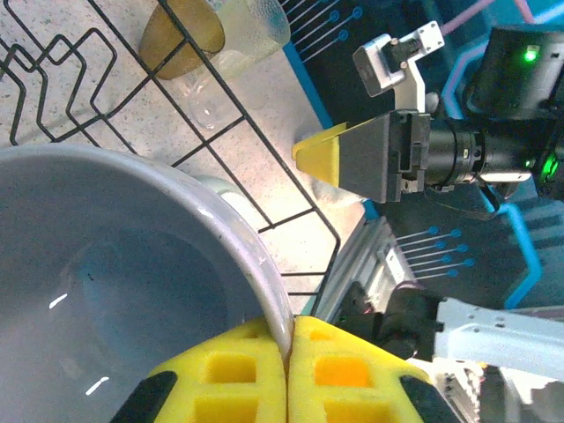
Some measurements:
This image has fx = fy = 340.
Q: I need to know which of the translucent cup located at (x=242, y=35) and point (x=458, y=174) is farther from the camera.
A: Checking the translucent cup located at (x=242, y=35) against point (x=458, y=174), the farther from the camera turns out to be the translucent cup located at (x=242, y=35).
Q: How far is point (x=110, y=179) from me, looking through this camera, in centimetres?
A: The z-distance from the camera to point (x=110, y=179) is 10.5 centimetres.
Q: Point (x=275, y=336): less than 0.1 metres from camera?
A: yes
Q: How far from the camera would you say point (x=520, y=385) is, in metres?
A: Looking through the camera, point (x=520, y=385) is about 1.169 metres away.
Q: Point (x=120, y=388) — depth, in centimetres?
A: The estimated depth of point (x=120, y=388) from the camera is 13.2 centimetres.
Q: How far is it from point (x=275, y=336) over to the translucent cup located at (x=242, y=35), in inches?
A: The vector from point (x=275, y=336) to the translucent cup located at (x=242, y=35) has a length of 15.2 inches.
